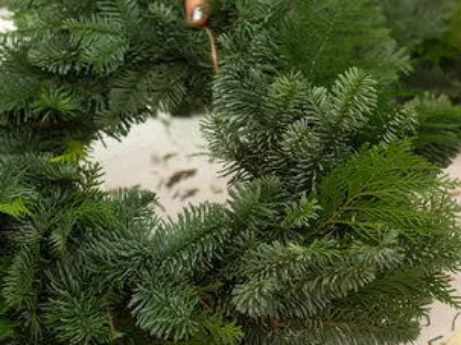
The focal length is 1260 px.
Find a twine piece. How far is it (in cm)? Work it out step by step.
Pixel: (204, 26)
Endpoints: (195, 8), (218, 70)
Apparent size = √((218 − 195)² + (70 − 8)²) = 66 px
Physical size ≈ 5.3 cm
Depth = focal length × physical size / apparent size = 1260 × 5.3 / 66 = 101.2 cm
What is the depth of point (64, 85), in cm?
97.7
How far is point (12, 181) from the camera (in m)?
0.911
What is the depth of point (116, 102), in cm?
96.3
